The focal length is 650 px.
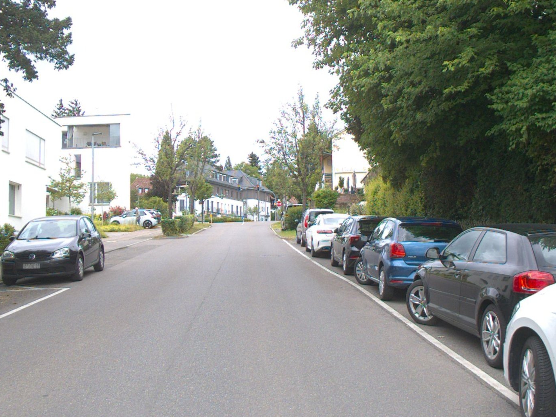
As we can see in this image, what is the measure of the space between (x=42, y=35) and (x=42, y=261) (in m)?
4.60

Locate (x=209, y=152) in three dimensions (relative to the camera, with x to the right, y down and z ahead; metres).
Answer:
(-5.63, -4.40, 53.45)

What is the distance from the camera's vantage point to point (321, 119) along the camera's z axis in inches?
1514

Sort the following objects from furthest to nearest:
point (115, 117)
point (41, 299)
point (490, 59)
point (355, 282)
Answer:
point (115, 117) > point (355, 282) > point (490, 59) > point (41, 299)

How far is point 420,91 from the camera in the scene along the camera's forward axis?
15460mm

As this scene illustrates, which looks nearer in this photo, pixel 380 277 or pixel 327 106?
pixel 380 277

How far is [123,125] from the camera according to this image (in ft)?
228

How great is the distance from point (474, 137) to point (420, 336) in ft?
29.1

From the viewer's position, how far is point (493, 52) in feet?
42.4

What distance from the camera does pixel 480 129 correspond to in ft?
50.3

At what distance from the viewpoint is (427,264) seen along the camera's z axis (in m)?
9.16

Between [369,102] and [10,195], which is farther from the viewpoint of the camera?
[10,195]

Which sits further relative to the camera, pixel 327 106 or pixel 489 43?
pixel 327 106

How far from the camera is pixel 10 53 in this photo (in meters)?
13.3

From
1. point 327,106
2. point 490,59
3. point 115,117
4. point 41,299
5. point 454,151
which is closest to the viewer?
point 41,299

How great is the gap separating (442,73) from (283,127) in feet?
81.3

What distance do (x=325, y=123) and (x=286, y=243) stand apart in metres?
11.5

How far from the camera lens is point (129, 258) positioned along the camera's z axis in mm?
21623

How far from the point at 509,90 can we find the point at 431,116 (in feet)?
7.47

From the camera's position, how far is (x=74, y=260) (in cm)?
1465

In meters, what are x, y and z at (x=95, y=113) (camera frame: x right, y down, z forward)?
(-19.81, -9.77, 69.89)

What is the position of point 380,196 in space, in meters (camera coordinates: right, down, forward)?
(4.46, -0.51, 28.44)

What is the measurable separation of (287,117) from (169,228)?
9825 millimetres
